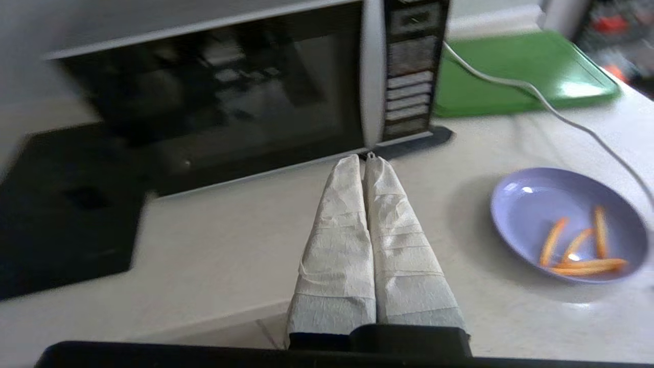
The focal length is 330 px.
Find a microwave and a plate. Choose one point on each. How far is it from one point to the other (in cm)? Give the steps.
Microwave: pixel (239, 88), depth ≈ 43.5 cm
Plate: pixel (541, 194), depth ≈ 50.3 cm
Difference in the image plane ≈ 46.8 cm
Depth difference = 50.3 − 43.5 = 6.8 cm
Distance = √(difference in the image plane² + depth difference²) = √(46.8² + 6.8²) = 47.3 cm
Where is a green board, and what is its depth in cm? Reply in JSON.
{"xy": [534, 58], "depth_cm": 68.1}
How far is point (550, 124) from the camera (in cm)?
59.4
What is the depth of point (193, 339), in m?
0.418
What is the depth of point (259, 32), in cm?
39.0
